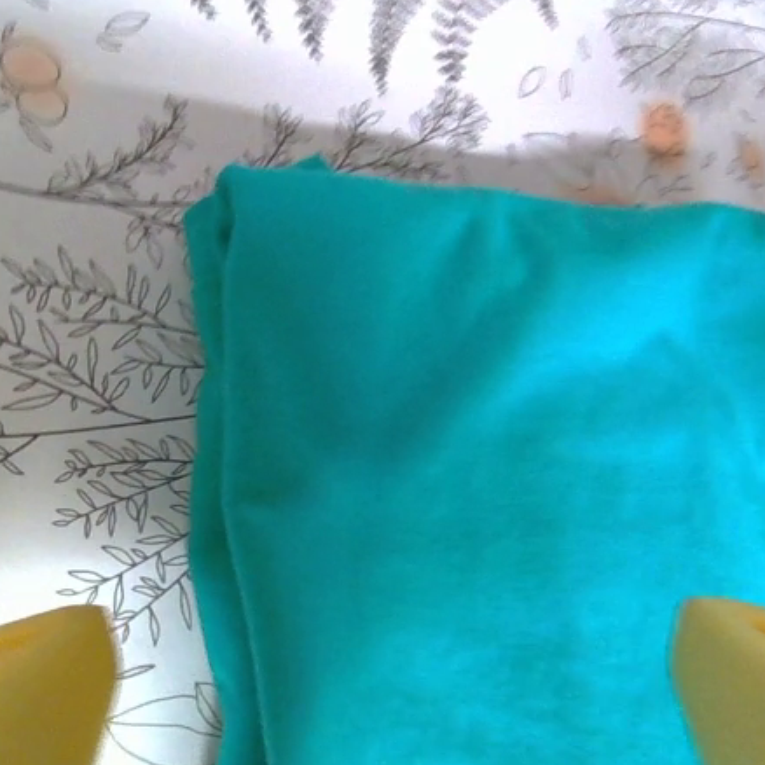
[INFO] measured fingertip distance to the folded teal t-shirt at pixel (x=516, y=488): 5 cm
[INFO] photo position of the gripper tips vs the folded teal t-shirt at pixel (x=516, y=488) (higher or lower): lower
